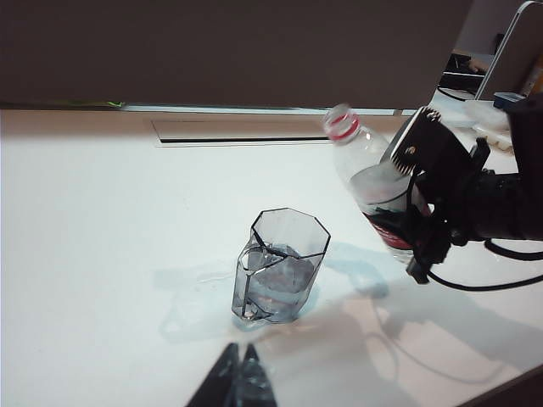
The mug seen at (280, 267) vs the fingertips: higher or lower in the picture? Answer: In the picture, the mug seen at (280, 267) appears higher than the fingertips.
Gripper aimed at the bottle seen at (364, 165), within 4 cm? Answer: no
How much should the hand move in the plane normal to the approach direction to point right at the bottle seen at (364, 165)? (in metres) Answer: Shift 0.087 m to the right and 0.064 m down.
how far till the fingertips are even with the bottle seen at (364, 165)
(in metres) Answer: Estimated 0.269 m.
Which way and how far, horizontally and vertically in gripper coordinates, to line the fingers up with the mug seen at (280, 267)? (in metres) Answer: The in-plane displacement from the gripper axis to the mug seen at (280, 267) amounts to 0.009 m to the right and 0.143 m down.
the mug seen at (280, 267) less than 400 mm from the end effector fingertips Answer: yes
